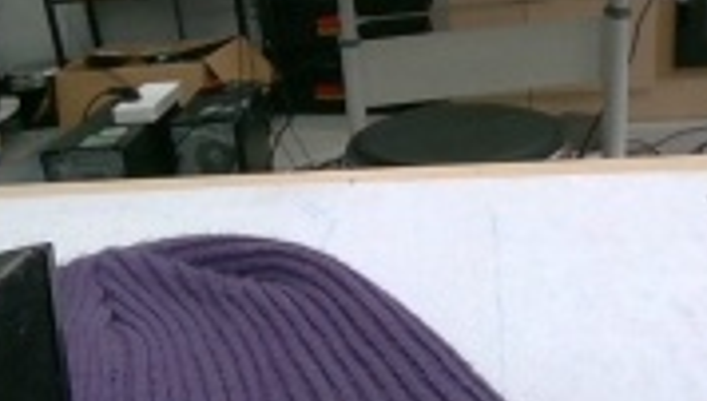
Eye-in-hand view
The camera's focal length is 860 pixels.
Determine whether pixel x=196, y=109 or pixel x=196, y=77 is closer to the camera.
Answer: Pixel x=196, y=109.
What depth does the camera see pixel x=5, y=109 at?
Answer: About 10 ft.
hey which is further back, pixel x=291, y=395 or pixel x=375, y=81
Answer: Pixel x=375, y=81.
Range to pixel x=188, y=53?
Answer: About 9 ft.
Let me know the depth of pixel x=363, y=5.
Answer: About 9 ft.
